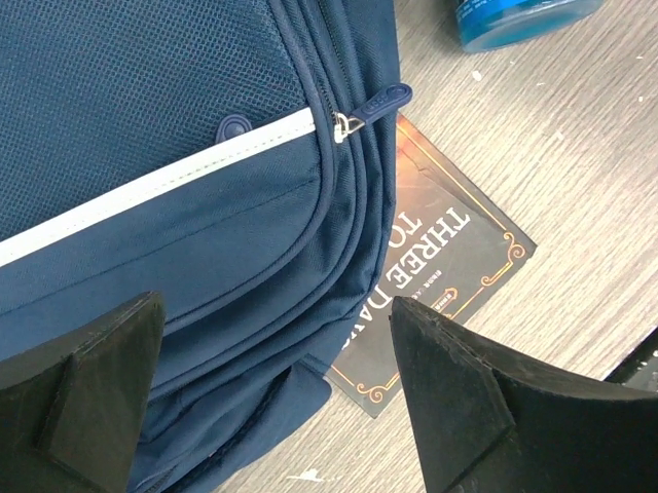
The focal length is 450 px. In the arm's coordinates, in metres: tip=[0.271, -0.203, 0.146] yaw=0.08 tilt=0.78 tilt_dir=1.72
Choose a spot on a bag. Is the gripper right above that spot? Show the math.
Bag: pixel (61, 190)
Spot straight below the gripper: (283, 279)
Offset right in the picture ≈ -0.090 m
Offset up in the picture ≈ 0.038 m
Picture right, in the arm's axes = (cos(yaw), sin(yaw)) = (cos(0.08), sin(0.08)) = (0.997, 0.080)
Picture up, in the arm's axes = (-sin(yaw), cos(yaw)) = (-0.080, 0.997)
Move = offset right · picture right + offset up · picture up = -0.090 · (0.997, 0.080) + 0.038 · (-0.080, 0.997) = (-0.093, 0.031) m
Target = tip + move = (0.271, -0.203) + (-0.093, 0.031) = (0.178, -0.172) m
Distance to move = √((-0.093)² + 0.031²) = 0.098 m
Lined up (within 0.02 m)? 0.098 ≥ 0.02, so no
